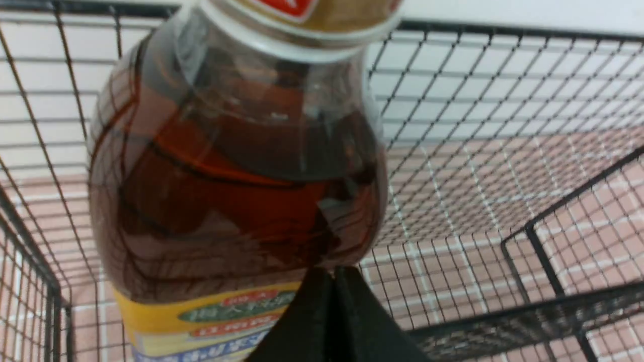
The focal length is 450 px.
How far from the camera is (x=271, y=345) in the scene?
79 millimetres

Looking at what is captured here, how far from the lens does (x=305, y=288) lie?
0.10 meters

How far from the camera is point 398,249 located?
0.39 metres

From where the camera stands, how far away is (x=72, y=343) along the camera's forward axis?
0.28 metres

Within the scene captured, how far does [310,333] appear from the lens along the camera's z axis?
83 mm

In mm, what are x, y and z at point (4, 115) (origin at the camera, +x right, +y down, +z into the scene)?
(-193, -43, 275)

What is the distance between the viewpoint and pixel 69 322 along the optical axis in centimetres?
28.8

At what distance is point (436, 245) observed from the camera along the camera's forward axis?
1.329 ft

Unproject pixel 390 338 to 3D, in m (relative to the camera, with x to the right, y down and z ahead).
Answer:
(0.012, 0.027, 0.081)

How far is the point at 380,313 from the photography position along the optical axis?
0.296 feet

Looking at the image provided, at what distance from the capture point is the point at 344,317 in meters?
0.09
